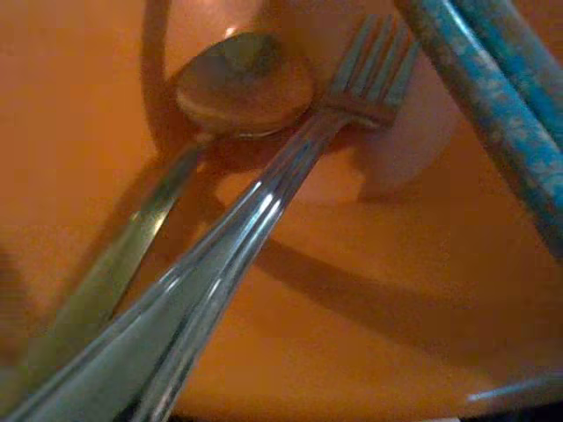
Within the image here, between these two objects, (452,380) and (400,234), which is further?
(400,234)

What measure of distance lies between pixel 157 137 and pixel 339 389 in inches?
3.97

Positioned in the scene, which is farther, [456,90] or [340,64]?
[340,64]

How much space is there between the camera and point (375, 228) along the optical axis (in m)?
0.110

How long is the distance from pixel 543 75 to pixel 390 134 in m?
0.071

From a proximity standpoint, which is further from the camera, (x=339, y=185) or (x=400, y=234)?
(x=339, y=185)

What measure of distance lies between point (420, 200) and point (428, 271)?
0.033m

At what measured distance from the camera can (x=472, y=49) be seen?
6.6 cm

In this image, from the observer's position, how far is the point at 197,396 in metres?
0.065

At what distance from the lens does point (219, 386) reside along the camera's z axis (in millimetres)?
65

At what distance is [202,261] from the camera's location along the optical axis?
7.5 cm

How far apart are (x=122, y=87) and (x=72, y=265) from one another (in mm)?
72

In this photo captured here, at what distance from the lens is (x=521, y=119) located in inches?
2.42

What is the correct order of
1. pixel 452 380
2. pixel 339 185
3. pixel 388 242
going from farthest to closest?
1. pixel 339 185
2. pixel 388 242
3. pixel 452 380

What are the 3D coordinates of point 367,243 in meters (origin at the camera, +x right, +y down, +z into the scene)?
(0.024, 0.010, 0.103)

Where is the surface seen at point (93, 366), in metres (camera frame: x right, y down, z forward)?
(-0.035, 0.029, 0.064)

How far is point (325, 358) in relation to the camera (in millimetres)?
70

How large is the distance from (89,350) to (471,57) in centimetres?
9.1

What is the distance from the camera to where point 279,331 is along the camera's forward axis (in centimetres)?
7.7

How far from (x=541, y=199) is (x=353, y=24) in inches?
4.39

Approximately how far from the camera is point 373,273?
0.302ft

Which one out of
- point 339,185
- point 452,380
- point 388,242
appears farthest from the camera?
point 339,185

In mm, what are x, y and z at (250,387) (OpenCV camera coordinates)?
(-7, 33, 65)
